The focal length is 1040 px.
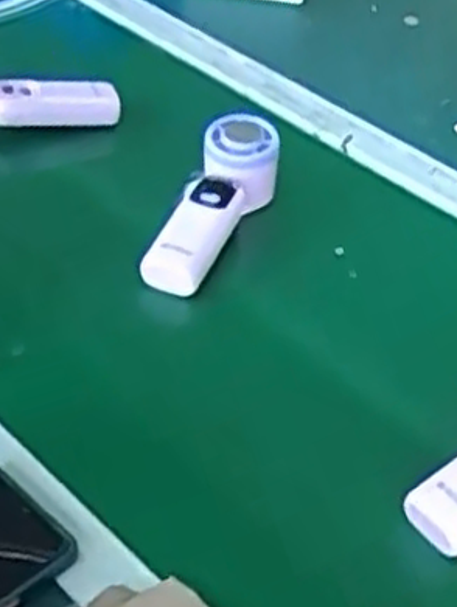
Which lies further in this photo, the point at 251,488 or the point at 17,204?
the point at 17,204

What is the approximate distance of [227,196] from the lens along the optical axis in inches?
29.56

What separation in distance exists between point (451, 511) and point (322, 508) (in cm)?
12.7

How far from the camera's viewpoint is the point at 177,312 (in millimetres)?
714

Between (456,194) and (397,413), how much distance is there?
224 millimetres

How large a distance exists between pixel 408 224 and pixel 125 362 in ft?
0.770

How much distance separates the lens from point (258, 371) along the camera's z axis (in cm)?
70.7

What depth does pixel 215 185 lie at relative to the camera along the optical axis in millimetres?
753

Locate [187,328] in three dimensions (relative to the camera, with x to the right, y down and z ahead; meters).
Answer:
(-0.028, 0.017, 0.712)

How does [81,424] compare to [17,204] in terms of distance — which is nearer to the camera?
[81,424]

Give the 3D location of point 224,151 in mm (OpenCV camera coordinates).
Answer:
(-3, -111, 768)

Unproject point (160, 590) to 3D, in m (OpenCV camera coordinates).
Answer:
(-0.034, 0.145, 0.522)

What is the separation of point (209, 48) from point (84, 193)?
0.193 meters

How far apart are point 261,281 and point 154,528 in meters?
0.191

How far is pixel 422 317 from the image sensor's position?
731mm

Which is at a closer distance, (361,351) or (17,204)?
(361,351)

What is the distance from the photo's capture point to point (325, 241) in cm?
76.1

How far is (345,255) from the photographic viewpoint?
2.490ft

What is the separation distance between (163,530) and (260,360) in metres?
0.131

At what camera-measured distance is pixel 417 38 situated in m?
1.043

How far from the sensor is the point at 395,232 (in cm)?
76.8
